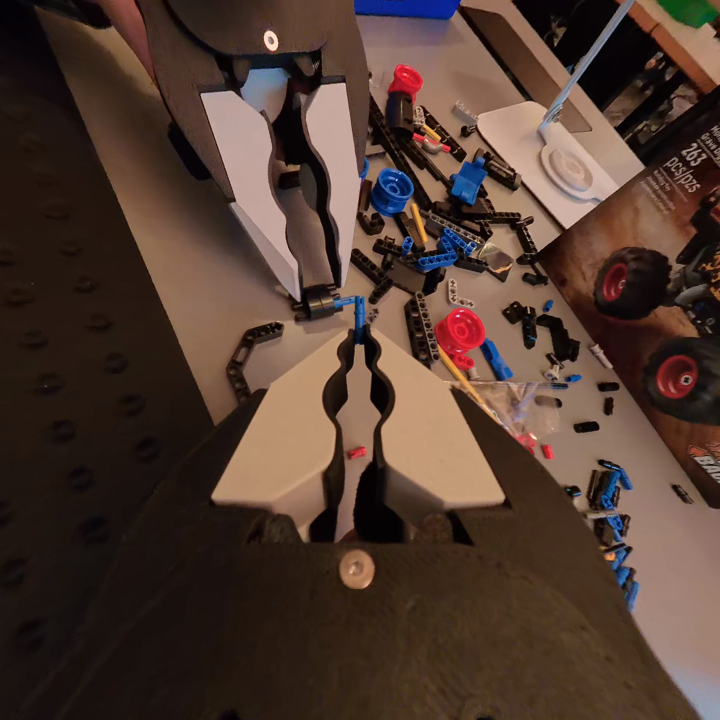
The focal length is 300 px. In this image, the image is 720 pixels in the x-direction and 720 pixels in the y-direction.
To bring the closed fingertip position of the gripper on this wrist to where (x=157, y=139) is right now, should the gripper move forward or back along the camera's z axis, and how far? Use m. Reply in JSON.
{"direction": "forward", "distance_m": 0.053}

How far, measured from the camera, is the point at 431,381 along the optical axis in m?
0.098

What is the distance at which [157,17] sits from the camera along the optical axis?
11.1cm

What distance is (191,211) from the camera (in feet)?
0.644

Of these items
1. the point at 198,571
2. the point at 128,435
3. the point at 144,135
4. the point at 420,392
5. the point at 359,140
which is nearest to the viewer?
the point at 198,571

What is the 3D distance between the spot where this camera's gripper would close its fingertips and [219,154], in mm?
102

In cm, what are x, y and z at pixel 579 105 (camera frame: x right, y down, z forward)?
(33.7, -39.1, 46.4)

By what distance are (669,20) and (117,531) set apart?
6.948 feet

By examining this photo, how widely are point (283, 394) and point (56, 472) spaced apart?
10.4cm

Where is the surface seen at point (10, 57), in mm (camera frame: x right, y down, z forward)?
(-199, -172, 172)

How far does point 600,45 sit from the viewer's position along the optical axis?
0.301 metres

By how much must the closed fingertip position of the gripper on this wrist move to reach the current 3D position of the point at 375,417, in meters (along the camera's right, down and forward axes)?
(0.009, 0.051, 0.036)

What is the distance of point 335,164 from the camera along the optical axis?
0.160 m

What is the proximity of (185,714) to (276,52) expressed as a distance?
19.6 cm

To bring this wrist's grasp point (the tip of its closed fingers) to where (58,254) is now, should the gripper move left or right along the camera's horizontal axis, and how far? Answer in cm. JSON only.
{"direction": "left", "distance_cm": 14.5}

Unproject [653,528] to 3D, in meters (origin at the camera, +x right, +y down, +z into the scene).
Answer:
(0.219, 0.126, 0.226)

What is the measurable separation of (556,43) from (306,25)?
7.873 feet

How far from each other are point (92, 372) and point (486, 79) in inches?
21.09

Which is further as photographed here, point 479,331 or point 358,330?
point 479,331

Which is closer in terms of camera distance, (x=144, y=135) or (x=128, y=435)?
(x=128, y=435)

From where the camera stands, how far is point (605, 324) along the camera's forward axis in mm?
267

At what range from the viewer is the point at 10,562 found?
0.106m

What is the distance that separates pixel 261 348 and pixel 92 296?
8.1 centimetres

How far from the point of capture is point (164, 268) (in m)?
0.178

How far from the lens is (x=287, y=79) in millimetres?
147

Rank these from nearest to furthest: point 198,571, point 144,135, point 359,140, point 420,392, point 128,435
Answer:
1. point 198,571
2. point 420,392
3. point 128,435
4. point 359,140
5. point 144,135

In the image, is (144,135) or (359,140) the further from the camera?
(144,135)
